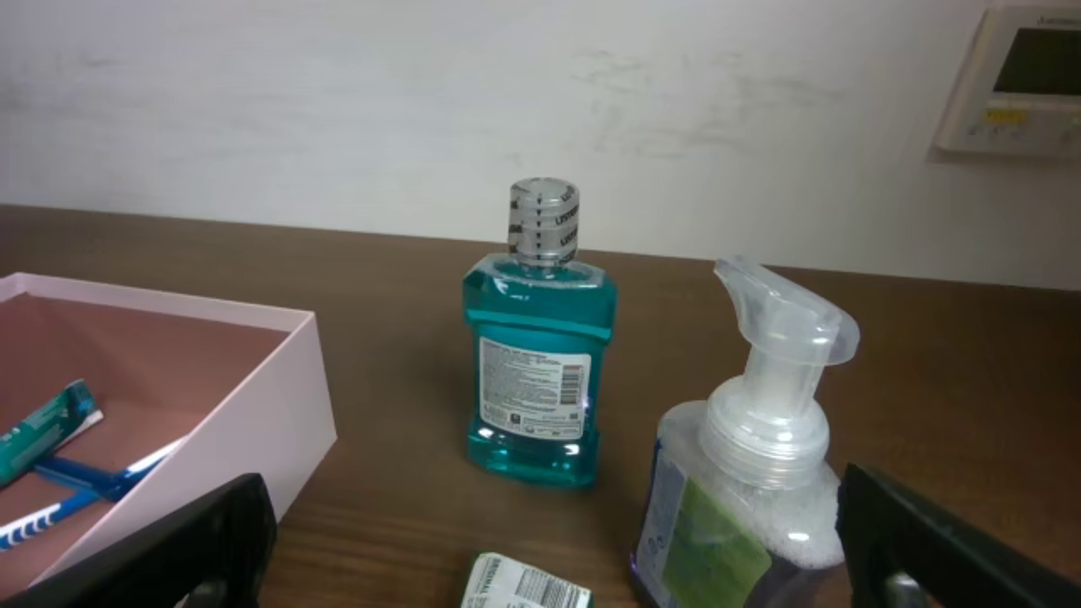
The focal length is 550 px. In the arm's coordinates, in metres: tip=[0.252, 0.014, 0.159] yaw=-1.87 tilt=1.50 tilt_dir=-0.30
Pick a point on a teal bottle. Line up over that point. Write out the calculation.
Teal bottle: at (543, 296)
Where the gripper would land: below the image
Gap right in the image ~ 0.004 m
Gap up in the image ~ 0.160 m
Image right, in the arm's axes = (cos(yaw), sin(yaw)) = (cos(-1.87), sin(-1.87)) = (-0.295, -0.956)
Image up, in the arm's axes = (-sin(yaw), cos(yaw)) = (0.956, -0.295)
Move = gap right * image right + gap up * image up = 0.004 * (-0.295, -0.956) + 0.160 * (0.956, -0.295) = (0.152, -0.051) m
Target = tip + move = (0.252, 0.014) + (0.152, -0.051) = (0.404, -0.037) m
Distance to move = sqrt(0.152**2 + (-0.051)**2) = 0.160 m
Already lined up (within 0.02 m)? 0.160 >= 0.02, so no
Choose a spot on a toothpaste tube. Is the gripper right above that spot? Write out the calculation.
Toothpaste tube: at (39, 433)
Where the gripper would land: below the image
Gap right in the image ~ -0.277 m
Gap up in the image ~ 0.167 m
Image right, in the arm's axes = (cos(yaw), sin(yaw)) = (cos(-1.87), sin(-1.87)) = (-0.295, -0.956)
Image up, in the arm's axes = (-sin(yaw), cos(yaw)) = (0.956, -0.295)
Move = gap right * image right + gap up * image up = -0.277 * (-0.295, -0.956) + 0.167 * (0.956, -0.295) = (0.241, 0.216) m
Target = tip + move = (0.252, 0.014) + (0.241, 0.216) = (0.493, 0.230) m
Distance to move = sqrt(0.241**2 + 0.216**2) = 0.324 m
Lined up (within 0.02 m)? 0.324 >= 0.02, so no
